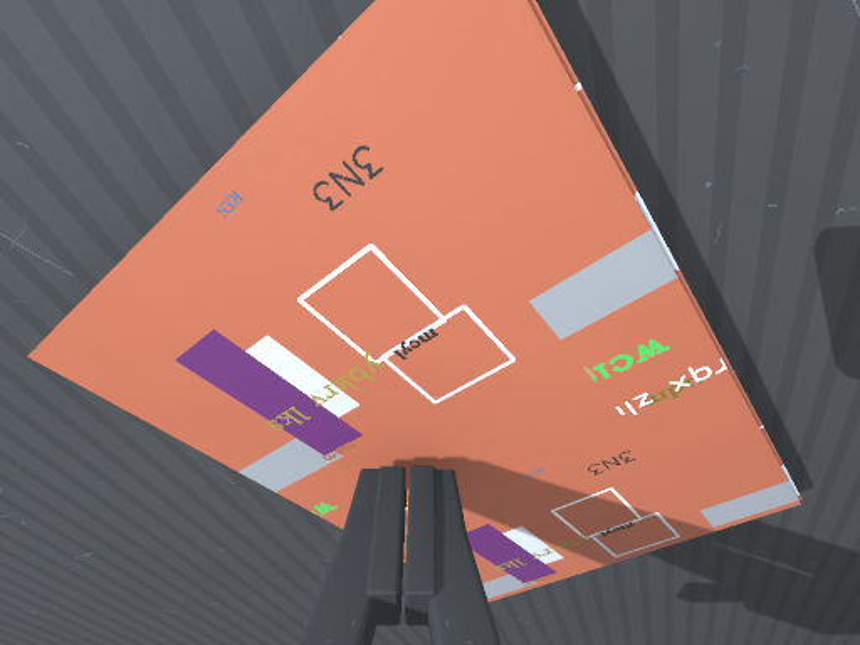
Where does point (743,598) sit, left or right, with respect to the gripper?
right

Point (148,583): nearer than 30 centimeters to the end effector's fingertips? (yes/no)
yes

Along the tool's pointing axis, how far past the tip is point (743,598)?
about 24 millimeters

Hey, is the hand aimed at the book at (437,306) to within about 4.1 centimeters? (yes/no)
no

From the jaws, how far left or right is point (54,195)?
left by 66 millimeters

